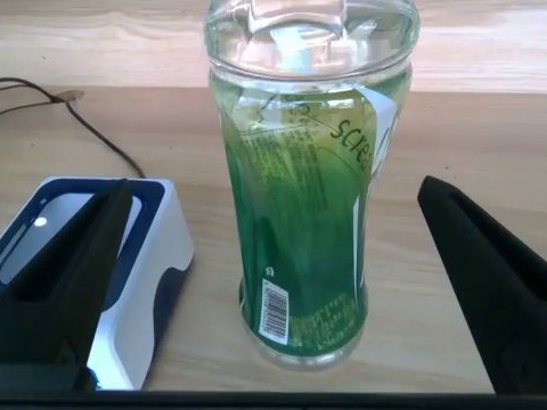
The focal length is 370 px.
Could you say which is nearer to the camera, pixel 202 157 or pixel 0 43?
pixel 202 157

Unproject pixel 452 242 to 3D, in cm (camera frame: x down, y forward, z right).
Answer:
(1.0, 10.3, 4.8)

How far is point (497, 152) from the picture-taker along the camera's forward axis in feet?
1.165

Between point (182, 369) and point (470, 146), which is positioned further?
point (470, 146)

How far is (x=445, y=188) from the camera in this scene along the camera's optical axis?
0.113 meters

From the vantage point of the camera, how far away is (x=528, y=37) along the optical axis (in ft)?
1.349

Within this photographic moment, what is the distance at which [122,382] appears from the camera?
0.171 meters

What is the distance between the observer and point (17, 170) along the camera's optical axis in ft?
1.248

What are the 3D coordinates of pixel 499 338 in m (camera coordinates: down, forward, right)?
(0.030, 0.086, 0.050)

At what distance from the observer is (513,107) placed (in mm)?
420

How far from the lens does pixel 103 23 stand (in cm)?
47.3

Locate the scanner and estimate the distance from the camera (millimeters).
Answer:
(70, 285), 77 millimeters

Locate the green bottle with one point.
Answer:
(309, 228)

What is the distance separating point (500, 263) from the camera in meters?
0.087

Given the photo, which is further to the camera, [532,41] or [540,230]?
[532,41]

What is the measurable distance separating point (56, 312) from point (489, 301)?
0.310 ft

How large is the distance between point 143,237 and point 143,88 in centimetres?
40.8

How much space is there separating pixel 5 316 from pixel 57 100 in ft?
1.828

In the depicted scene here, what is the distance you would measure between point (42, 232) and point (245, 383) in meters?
0.143
